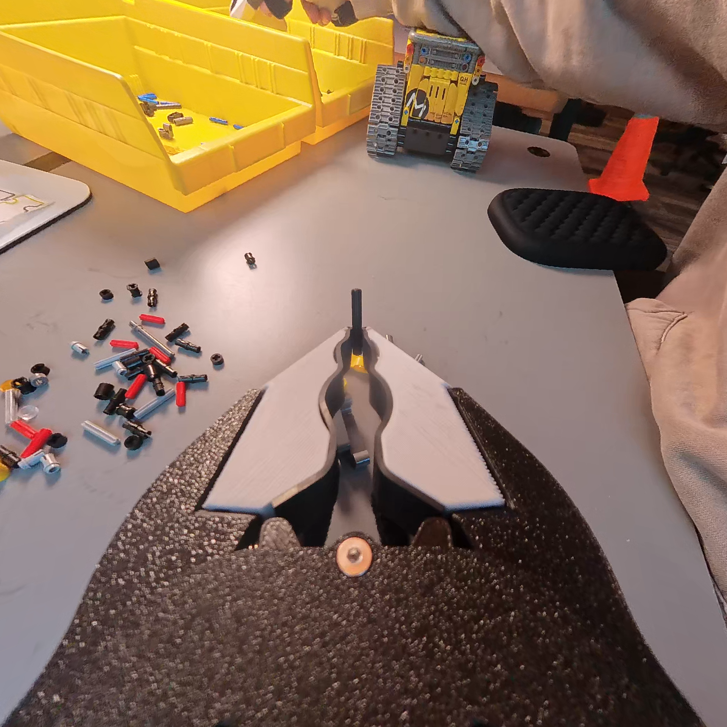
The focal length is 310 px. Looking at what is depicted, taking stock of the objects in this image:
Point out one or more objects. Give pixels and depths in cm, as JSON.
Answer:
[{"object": "black axle", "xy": [356, 314], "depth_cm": 13.9}]

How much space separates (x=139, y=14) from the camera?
0.377 meters

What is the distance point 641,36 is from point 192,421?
0.537 meters

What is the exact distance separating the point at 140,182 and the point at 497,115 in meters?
0.586

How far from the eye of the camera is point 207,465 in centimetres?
7.2

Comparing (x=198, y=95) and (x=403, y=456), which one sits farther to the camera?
(x=198, y=95)

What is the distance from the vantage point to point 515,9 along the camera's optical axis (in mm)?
312

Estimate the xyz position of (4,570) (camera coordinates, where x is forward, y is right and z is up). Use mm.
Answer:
(134, -157, -90)

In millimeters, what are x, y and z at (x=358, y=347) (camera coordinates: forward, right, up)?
(144, -2, 8)

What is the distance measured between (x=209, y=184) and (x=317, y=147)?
7.75 inches

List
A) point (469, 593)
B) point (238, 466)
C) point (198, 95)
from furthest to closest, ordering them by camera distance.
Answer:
point (198, 95) > point (238, 466) > point (469, 593)

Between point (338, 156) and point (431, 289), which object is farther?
point (338, 156)

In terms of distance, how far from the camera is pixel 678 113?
1.143ft

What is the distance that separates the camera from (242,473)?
7.0 centimetres

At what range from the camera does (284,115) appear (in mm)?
325

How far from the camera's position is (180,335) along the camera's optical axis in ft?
0.704

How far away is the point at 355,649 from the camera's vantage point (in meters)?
0.042

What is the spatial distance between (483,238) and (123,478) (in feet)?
1.179
